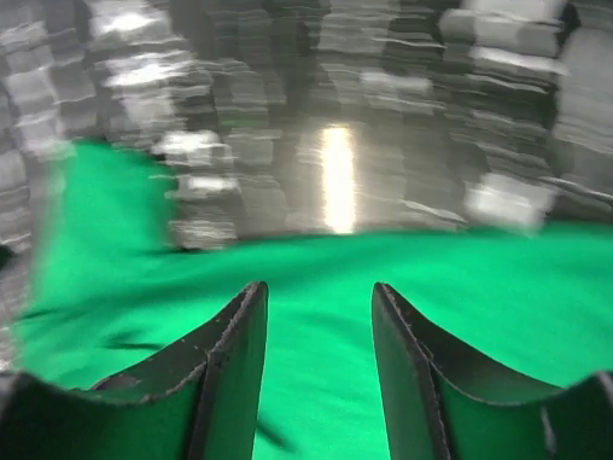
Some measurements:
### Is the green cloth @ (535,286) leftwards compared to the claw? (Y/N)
N

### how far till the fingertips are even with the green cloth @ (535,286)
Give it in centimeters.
5.3 centimetres

